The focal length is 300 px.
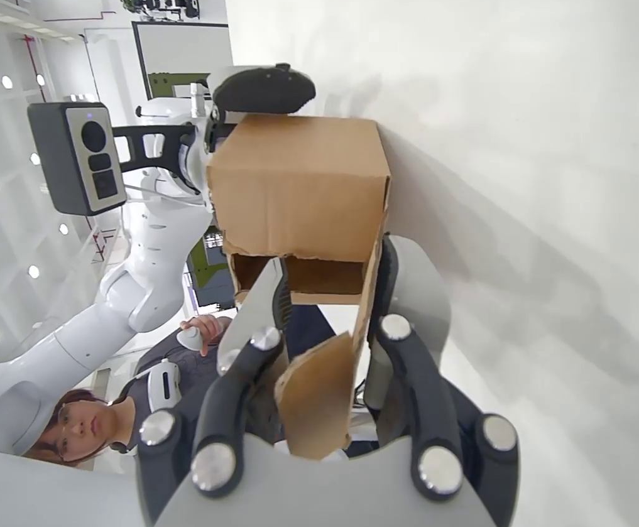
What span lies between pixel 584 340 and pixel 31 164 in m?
7.677

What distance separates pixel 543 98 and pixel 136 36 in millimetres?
1786

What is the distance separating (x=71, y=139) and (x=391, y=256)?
0.179 m

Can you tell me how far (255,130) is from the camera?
0.520 feet

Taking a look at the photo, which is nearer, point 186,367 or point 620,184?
point 620,184

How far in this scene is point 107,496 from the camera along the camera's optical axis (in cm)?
34.8

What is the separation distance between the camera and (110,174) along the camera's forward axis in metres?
0.185

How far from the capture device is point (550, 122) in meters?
0.085

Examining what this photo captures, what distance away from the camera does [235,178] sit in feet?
0.419

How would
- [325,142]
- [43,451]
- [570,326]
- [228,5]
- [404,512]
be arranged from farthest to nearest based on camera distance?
[43,451]
[228,5]
[325,142]
[570,326]
[404,512]

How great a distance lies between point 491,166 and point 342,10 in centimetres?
15.1

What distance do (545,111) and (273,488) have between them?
0.124m

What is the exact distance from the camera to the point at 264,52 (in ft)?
1.135

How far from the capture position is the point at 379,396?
0.082 metres

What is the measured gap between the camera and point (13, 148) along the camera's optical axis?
4900 mm

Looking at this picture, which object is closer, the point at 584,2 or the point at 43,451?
the point at 584,2

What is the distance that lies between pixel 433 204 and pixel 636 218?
0.085 metres

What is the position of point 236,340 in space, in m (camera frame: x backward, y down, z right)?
(-0.092, 0.023, -0.026)

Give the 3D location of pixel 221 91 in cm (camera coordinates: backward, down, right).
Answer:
(-15.7, -9.1, -5.3)

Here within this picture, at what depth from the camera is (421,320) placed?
0.291 feet

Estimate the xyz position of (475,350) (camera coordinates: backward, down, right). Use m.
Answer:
(-0.143, 0.044, 0.077)

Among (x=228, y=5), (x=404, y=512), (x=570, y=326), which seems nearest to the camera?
(x=404, y=512)

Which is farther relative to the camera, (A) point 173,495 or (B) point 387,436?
(B) point 387,436
